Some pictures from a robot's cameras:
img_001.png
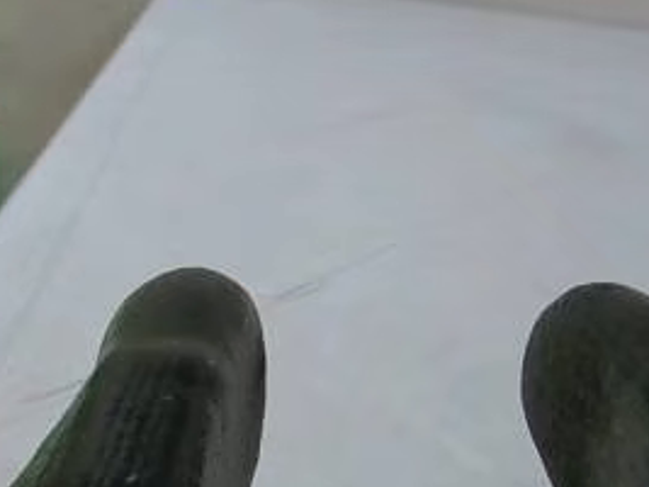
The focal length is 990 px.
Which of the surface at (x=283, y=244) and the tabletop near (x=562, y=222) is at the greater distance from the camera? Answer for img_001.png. the tabletop near (x=562, y=222)
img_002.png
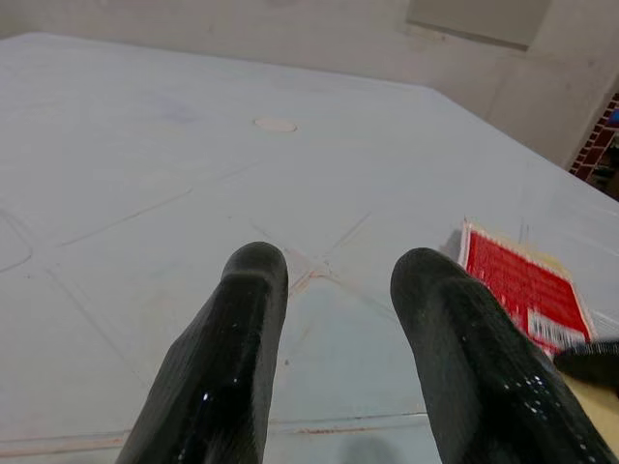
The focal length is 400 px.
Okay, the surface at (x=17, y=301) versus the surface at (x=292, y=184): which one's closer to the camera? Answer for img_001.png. the surface at (x=17, y=301)
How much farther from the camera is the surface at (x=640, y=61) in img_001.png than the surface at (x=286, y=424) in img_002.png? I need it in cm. 67.6 centimetres
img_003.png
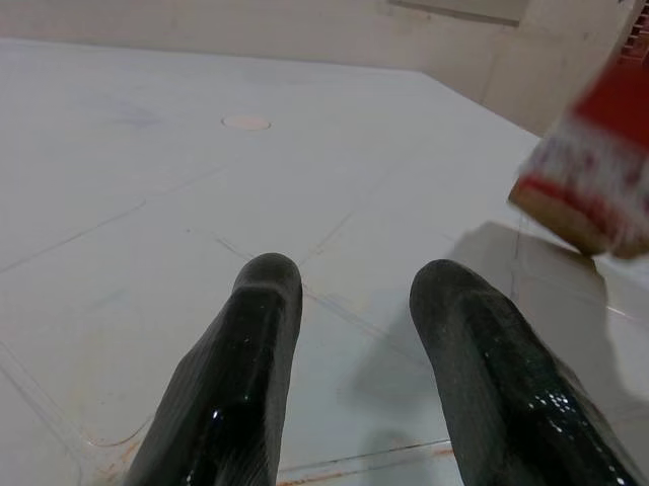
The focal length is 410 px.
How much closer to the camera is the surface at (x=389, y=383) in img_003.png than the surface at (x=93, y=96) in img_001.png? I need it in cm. 36.4 centimetres
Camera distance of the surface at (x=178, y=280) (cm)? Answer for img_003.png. 19.5 centimetres
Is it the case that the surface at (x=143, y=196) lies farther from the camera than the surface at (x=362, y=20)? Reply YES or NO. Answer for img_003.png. NO
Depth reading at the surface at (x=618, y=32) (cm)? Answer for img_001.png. 93.1 centimetres
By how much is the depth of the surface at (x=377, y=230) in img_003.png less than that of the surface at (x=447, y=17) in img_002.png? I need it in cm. 56.7 centimetres
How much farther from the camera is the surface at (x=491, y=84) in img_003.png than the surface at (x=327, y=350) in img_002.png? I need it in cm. 73.2 centimetres
